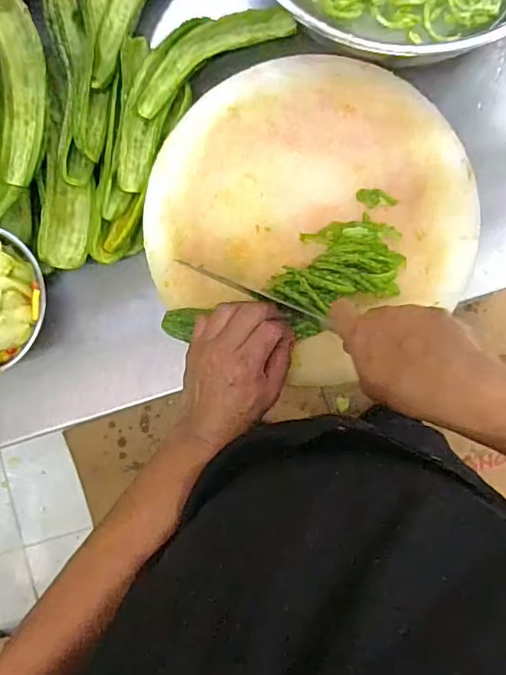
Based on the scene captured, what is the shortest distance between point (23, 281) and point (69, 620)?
0.35m

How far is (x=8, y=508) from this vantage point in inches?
63.00

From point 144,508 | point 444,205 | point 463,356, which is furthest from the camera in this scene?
point 444,205

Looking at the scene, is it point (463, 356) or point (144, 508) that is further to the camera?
point (144, 508)

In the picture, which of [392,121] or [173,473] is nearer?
[173,473]

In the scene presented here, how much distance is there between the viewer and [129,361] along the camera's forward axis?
65.6 cm

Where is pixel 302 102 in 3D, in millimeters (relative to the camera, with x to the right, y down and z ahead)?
(55, -257, 575)

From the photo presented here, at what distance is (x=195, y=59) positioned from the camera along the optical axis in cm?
63.7

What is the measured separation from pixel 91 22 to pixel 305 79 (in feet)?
0.93

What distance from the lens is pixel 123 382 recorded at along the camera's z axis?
2.160 feet

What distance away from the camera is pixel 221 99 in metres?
0.58

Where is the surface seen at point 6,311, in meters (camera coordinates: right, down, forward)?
(-0.268, -0.029, 0.574)

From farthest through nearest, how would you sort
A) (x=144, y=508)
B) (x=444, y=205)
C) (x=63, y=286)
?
(x=63, y=286) > (x=444, y=205) > (x=144, y=508)

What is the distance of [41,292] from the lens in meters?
0.59

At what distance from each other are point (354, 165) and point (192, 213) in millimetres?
184

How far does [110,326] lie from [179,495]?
0.865ft

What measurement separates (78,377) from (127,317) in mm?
100

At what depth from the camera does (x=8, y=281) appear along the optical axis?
570 mm

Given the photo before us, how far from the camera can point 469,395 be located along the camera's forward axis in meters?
0.38

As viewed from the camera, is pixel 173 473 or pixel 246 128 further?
pixel 246 128

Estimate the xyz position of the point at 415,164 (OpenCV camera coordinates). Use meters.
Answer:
(0.175, -0.186, 0.565)

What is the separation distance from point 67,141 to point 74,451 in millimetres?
1183

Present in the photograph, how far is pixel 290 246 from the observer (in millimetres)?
574
